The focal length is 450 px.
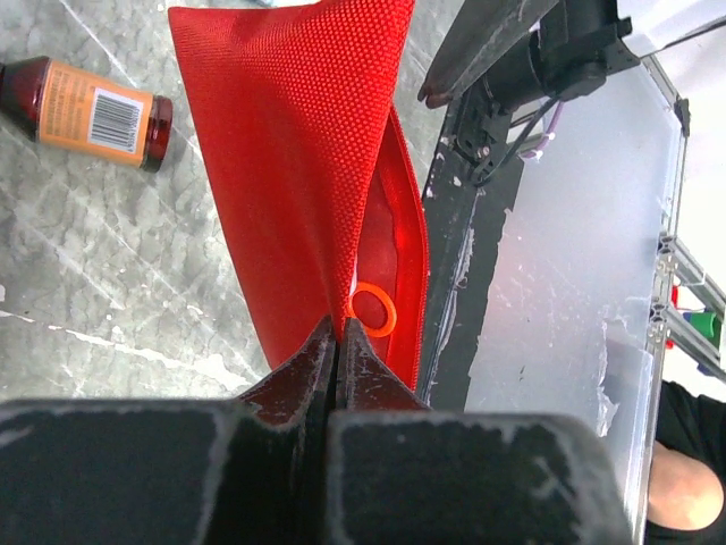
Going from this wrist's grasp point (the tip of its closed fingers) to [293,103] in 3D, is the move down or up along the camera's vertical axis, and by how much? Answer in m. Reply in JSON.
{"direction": "up", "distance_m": 0.061}

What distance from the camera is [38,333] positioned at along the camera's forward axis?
0.243 m

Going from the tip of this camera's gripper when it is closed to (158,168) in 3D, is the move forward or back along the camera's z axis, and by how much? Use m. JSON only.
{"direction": "forward", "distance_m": 0.111}

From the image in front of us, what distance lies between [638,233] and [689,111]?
1.131 feet

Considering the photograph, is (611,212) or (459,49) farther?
(611,212)

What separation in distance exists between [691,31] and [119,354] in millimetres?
452

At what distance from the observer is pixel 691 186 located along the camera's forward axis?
832 mm

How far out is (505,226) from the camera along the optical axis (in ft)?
1.586

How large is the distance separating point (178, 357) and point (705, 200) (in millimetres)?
987

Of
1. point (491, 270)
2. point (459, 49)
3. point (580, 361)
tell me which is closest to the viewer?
point (459, 49)

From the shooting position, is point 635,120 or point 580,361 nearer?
point 580,361

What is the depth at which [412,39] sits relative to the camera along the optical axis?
41.9cm

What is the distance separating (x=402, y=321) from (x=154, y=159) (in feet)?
0.560

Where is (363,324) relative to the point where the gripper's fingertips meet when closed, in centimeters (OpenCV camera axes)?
(-0.1, 0.3, 4.7)

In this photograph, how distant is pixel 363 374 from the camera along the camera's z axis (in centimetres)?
9.6

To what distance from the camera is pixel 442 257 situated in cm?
42.8

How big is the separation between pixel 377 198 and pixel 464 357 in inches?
11.80

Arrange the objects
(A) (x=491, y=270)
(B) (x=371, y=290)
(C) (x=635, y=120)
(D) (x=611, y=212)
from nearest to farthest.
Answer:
(B) (x=371, y=290), (A) (x=491, y=270), (D) (x=611, y=212), (C) (x=635, y=120)

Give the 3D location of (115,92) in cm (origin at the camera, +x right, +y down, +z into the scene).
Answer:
(-13.0, -9.7, 23.2)

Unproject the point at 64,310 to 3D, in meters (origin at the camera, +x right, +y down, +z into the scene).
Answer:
(-0.170, 0.020, 0.251)

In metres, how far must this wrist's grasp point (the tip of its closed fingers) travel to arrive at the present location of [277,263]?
0.040

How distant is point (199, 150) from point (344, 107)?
22.9cm

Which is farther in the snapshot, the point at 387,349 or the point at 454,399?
the point at 454,399

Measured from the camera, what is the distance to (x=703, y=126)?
853 millimetres

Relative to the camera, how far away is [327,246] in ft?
0.378

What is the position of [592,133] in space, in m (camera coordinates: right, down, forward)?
(0.320, -0.197, 0.611)

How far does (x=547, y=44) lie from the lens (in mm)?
380
